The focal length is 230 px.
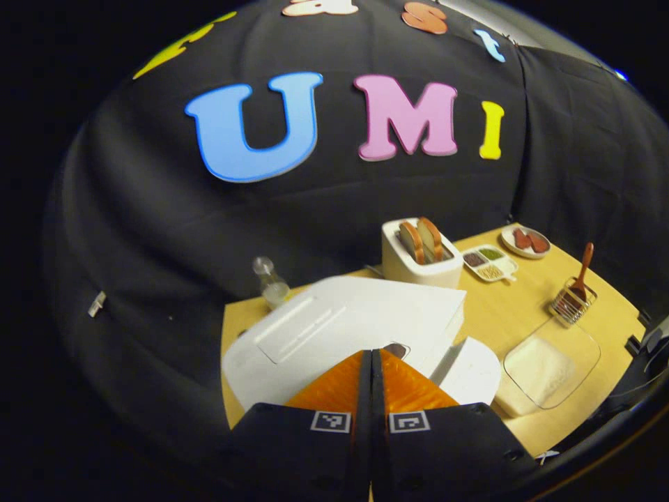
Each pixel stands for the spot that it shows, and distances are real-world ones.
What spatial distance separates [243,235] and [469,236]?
34.48 inches

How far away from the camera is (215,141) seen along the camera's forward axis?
1.339ft

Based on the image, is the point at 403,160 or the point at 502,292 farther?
the point at 403,160

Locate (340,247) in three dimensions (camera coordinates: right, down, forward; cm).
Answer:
(1.8, -1.1, 68.3)

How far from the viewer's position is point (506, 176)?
2.335 feet

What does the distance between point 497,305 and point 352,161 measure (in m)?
0.568

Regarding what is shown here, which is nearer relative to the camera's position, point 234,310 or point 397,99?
point 397,99

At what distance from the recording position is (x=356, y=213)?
63.2 cm

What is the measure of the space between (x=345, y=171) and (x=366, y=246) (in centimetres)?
28.0

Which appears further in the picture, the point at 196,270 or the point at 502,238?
the point at 502,238

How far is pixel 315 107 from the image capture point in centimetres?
43.4

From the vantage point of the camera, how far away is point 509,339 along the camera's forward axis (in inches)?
13.19

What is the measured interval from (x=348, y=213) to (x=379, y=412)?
0.590 m

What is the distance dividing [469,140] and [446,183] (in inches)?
8.22

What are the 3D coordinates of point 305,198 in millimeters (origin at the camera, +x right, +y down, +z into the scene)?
(-78, -155, 564)

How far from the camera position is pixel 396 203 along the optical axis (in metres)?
0.653

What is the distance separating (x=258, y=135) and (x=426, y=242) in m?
0.474

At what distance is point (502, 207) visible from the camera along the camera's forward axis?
80.8 centimetres

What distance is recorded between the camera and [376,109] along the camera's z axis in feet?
1.546

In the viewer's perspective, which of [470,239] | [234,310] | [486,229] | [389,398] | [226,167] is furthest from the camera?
[486,229]

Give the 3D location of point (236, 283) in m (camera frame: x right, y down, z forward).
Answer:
(-0.302, 0.108, 0.629)

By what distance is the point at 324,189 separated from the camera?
1.853 ft

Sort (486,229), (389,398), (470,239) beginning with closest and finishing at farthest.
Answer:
1. (389,398)
2. (470,239)
3. (486,229)
